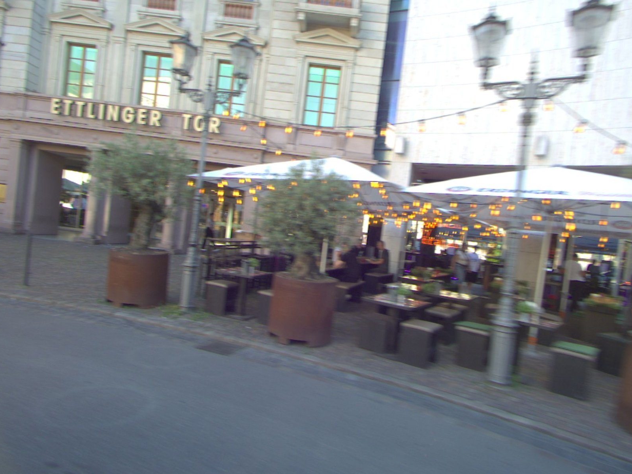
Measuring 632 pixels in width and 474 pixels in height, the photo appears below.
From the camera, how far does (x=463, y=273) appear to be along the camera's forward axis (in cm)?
1239

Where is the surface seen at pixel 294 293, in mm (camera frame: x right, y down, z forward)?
(-294, 749, 5320)

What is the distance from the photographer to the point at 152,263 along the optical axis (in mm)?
6550

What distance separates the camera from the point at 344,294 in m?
7.83

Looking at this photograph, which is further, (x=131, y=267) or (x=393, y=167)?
(x=393, y=167)

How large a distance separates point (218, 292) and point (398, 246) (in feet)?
28.1

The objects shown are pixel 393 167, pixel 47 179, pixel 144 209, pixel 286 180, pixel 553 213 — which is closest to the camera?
pixel 286 180

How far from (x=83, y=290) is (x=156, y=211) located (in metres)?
2.04

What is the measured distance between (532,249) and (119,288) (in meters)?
11.1

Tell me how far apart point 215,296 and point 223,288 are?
227mm

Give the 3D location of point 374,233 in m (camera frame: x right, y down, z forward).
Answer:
(3.01, -0.18, 19.71)

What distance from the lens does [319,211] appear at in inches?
197

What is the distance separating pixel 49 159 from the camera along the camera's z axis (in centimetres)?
1570

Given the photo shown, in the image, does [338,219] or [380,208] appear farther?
[380,208]

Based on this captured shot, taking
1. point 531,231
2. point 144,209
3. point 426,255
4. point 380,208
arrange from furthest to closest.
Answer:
point 426,255 → point 531,231 → point 380,208 → point 144,209

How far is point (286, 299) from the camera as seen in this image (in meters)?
5.39

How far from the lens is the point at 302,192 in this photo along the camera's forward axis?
16.0 ft

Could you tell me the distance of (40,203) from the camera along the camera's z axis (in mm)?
15485

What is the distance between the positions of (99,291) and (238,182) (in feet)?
10.6

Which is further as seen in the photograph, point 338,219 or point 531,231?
point 531,231

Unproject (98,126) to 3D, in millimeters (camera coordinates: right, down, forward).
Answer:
(-7648, -3759, 14224)

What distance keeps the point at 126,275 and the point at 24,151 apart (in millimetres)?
11770

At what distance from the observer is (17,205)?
14672mm
